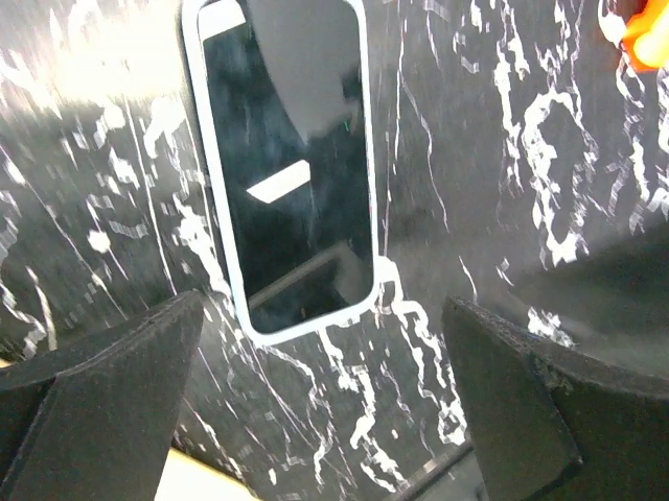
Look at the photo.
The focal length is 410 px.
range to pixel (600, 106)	27.7 cm
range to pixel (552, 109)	25.7 cm
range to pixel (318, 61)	17.3 cm
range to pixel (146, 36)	15.1 cm
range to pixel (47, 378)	7.1 cm
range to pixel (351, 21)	17.6 cm
